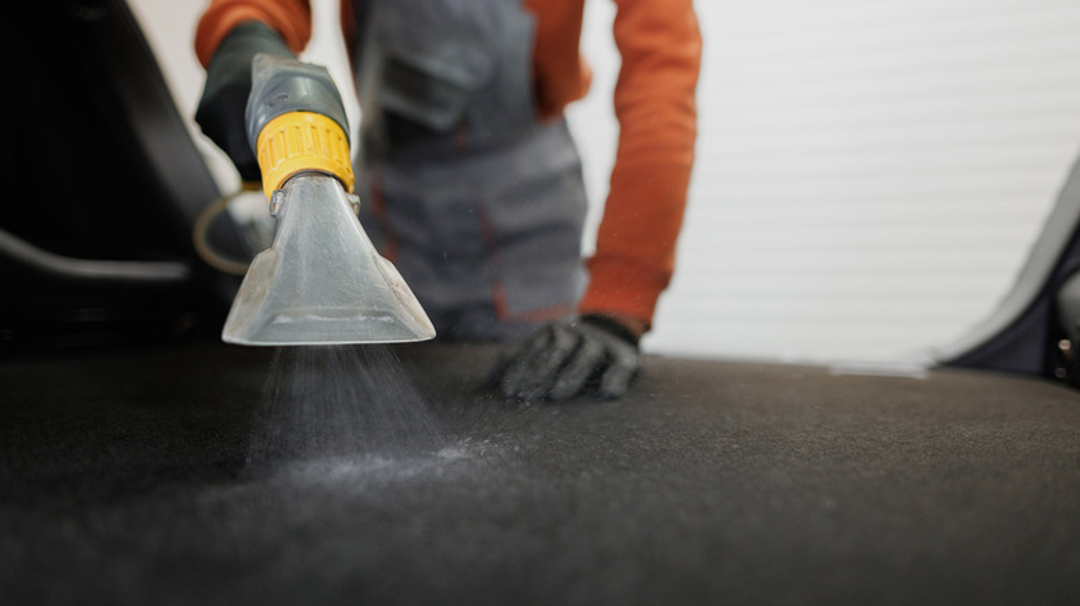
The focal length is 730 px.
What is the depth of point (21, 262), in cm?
73.9
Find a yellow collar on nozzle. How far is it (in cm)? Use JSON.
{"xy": [302, 150], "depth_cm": 40.1}
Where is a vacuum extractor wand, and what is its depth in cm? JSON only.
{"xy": [313, 227], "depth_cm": 38.5}
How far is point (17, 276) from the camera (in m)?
0.737
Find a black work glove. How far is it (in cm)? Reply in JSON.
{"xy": [236, 92], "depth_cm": 46.3}
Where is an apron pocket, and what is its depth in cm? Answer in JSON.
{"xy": [432, 85], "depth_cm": 75.7}
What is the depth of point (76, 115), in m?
0.828
